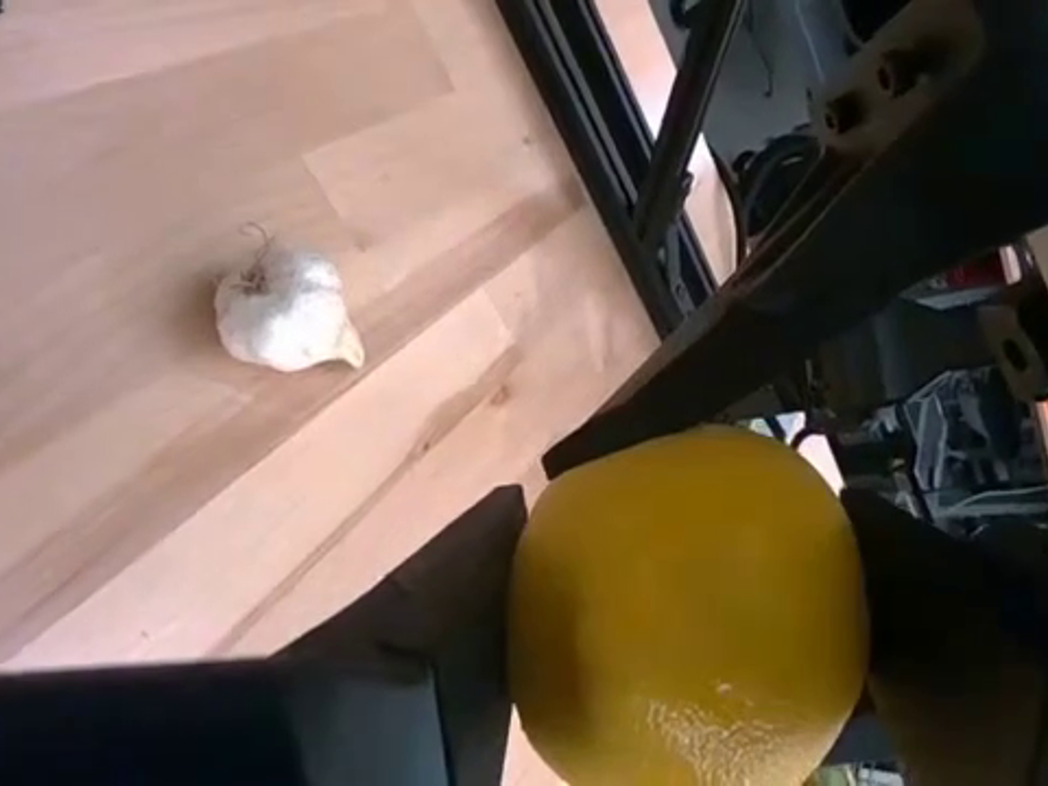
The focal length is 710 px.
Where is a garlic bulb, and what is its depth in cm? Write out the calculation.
Pixel: (289, 330)
Opposite edges: (286, 249), (290, 369)
Size in the image = √((290 − 286)² + (369 − 249)²) = 120 px
True size ≈ 4.3 cm
Depth = focal length × true size / size in the image = 710 × 4.3 / 120 = 25.4 cm
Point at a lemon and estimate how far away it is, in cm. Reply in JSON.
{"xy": [691, 612], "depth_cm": 8.1}
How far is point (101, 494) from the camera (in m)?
0.231
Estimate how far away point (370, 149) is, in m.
0.330
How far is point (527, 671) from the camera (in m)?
0.086
